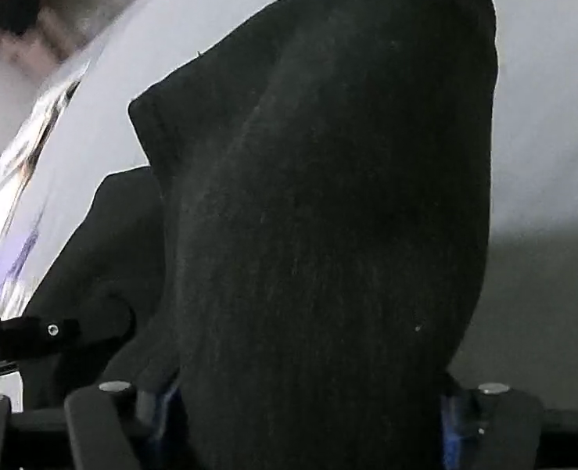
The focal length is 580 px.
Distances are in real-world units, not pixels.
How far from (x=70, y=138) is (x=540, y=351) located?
1.174m

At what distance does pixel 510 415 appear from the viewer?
8.6 centimetres

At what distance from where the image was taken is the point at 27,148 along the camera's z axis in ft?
4.797

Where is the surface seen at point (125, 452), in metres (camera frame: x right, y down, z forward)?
(-0.023, 0.031, 0.076)

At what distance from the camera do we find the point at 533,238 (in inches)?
10.83

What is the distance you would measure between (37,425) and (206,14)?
988 mm

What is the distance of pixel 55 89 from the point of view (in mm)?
1712

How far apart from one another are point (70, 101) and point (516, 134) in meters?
1.429

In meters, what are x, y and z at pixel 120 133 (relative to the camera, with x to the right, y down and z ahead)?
(-0.276, -0.165, 0.917)

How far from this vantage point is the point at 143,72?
1049mm

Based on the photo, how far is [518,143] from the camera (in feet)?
1.033

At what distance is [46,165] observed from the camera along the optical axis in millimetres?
1242

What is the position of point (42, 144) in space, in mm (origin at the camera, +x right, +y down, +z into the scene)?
(-651, -237, 1430)

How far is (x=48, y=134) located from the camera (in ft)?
4.783

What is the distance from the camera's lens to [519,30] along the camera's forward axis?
365mm
